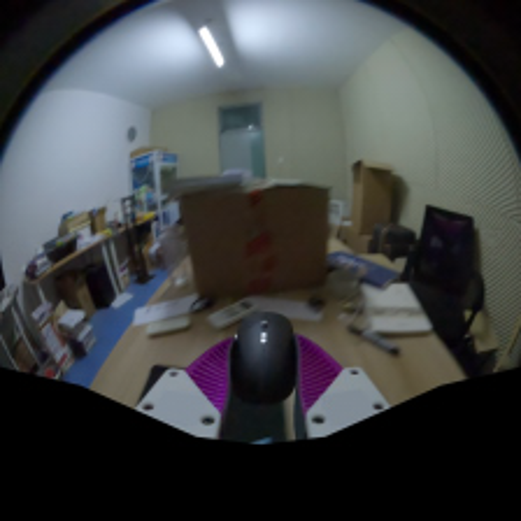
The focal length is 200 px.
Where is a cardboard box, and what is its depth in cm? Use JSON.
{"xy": [270, 238], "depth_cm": 54.0}
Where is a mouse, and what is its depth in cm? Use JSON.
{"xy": [263, 361], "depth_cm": 12.2}
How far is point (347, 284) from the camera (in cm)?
52.9
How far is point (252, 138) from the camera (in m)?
3.234
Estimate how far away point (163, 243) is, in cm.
60.2
